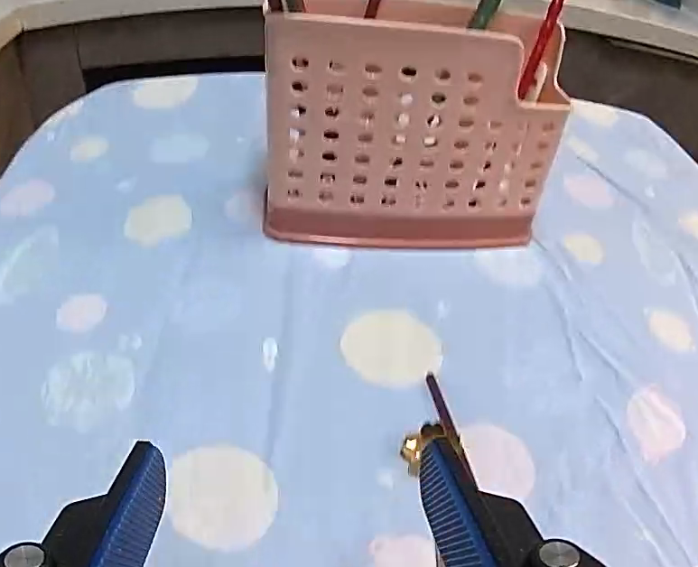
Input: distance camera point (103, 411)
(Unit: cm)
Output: 24.6 centimeters
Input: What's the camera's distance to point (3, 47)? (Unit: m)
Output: 0.614 meters
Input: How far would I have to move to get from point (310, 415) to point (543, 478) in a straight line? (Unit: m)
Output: 0.117 meters
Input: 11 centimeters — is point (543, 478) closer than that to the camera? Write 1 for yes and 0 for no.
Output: 0
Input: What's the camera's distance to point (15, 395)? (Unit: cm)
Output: 24.4 centimeters
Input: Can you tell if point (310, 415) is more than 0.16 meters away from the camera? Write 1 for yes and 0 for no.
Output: 1
